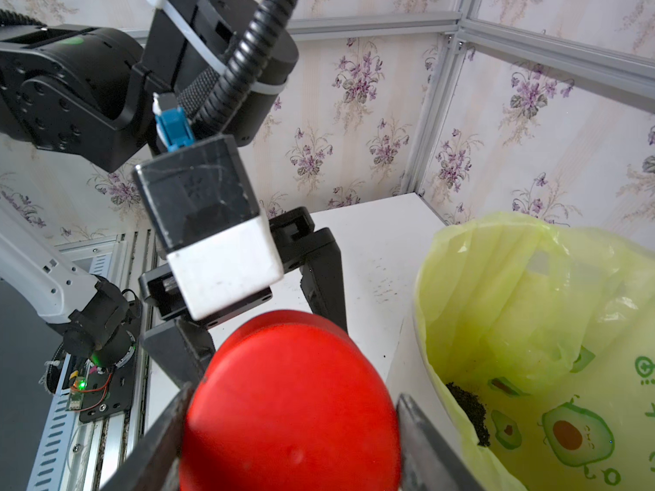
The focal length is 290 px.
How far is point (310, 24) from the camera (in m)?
0.555
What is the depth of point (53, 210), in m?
0.643
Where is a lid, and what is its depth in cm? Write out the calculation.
Pixel: (290, 404)
Opposite edges: (188, 407), (394, 407)
Span in the image = 394 - 188 = 206 px
Actual span ≈ 5.9 cm
Distance = focal length · actual span / span in the image = 290 · 5.9 / 206 = 8.3 cm
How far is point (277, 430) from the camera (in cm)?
8.0
